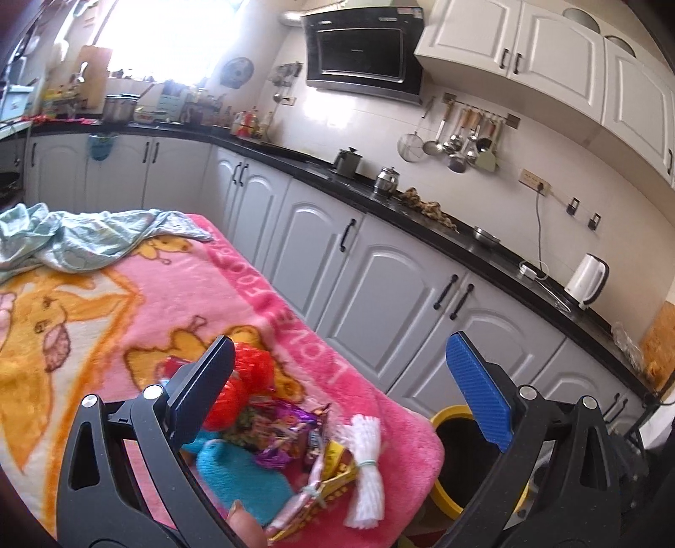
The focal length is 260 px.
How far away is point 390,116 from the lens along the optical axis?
1310mm

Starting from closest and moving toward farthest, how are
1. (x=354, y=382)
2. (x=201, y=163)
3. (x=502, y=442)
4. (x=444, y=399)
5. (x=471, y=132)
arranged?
(x=502, y=442) → (x=354, y=382) → (x=444, y=399) → (x=471, y=132) → (x=201, y=163)

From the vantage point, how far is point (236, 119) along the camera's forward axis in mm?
1704

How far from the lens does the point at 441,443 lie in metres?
0.286

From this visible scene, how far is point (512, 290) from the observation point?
609 mm

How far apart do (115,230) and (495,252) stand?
4.346 feet

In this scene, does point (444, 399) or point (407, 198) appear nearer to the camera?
point (444, 399)

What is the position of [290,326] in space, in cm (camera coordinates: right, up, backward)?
(-7.6, -9.5, -41.5)

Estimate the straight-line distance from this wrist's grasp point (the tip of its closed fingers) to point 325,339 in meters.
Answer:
0.967

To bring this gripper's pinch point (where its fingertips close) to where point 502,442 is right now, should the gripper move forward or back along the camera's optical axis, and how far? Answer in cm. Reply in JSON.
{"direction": "back", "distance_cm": 7.4}

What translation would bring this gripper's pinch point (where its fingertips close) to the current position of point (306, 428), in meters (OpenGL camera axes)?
(-0.031, -0.122, -0.089)

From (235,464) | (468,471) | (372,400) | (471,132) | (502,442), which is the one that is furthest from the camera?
(471,132)

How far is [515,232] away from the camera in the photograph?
1.026 m

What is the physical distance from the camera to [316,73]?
1436 millimetres

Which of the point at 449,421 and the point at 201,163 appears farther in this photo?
the point at 201,163

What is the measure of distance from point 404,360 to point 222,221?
122.9cm

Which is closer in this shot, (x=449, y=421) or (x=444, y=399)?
(x=449, y=421)

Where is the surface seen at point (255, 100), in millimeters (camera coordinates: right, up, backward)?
(-727, 1492, -1886)

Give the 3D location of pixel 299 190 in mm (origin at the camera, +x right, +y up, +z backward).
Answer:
(-156, 323, -1038)

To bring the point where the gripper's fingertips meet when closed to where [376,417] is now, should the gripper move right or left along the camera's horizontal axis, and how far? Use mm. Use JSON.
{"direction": "right", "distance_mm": 50}

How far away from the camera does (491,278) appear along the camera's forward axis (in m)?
0.645

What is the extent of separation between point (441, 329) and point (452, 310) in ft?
0.236

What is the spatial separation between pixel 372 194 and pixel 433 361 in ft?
2.205

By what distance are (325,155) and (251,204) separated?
65.5cm

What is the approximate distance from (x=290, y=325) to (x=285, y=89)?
2.074 metres

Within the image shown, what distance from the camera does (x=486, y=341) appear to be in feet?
2.234

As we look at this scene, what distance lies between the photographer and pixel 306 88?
1.627m
